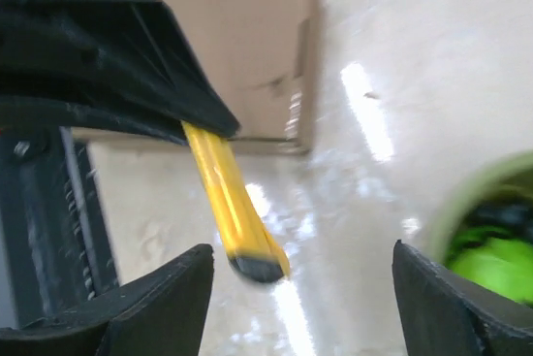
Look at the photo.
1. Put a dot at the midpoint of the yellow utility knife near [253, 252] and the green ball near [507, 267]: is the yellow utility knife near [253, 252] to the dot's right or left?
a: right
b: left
b
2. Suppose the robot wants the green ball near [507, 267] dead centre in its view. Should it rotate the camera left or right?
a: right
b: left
a
